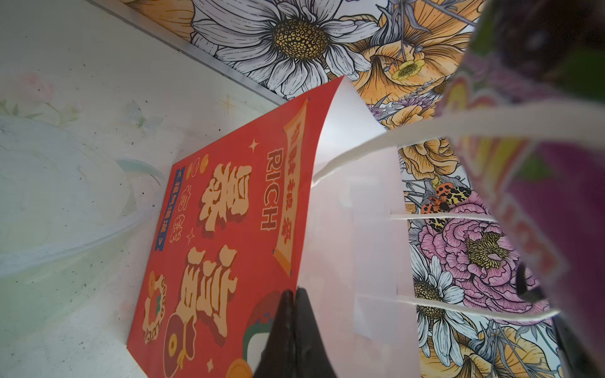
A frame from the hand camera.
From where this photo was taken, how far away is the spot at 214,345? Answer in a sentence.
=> Relative to the camera, the spot at 214,345 sits at a depth of 12.4 cm.
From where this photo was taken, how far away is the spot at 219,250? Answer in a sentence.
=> Relative to the camera, the spot at 219,250 sits at a depth of 14.4 cm.
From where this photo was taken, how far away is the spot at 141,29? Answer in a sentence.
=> Relative to the camera, the spot at 141,29 sits at a depth of 31.4 cm.
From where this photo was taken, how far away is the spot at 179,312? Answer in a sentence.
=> Relative to the camera, the spot at 179,312 sits at a depth of 16.4 cm.
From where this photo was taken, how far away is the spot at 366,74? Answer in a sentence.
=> Relative to the camera, the spot at 366,74 sits at a depth of 47.4 cm.
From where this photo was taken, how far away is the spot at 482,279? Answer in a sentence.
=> Relative to the camera, the spot at 482,279 sits at a depth of 61.4 cm.
